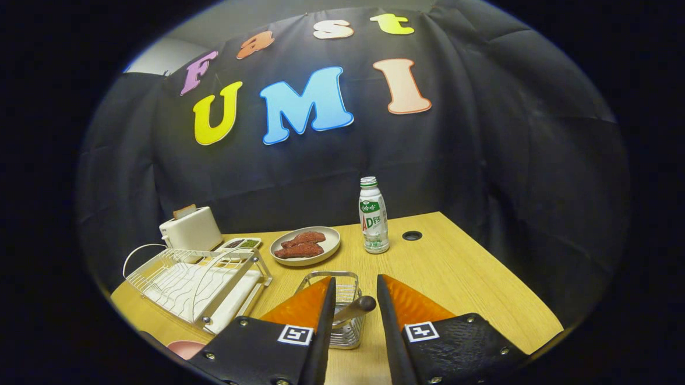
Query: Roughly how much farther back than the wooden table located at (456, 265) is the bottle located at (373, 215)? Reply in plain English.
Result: Looks like 0.097 meters.
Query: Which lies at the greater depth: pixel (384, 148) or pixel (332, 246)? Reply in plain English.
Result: pixel (384, 148)
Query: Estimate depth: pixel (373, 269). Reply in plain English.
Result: 0.347 meters.
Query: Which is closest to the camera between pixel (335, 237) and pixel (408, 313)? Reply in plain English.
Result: It's pixel (408, 313).
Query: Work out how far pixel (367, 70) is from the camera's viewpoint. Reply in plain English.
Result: Somewhere near 0.564 meters.
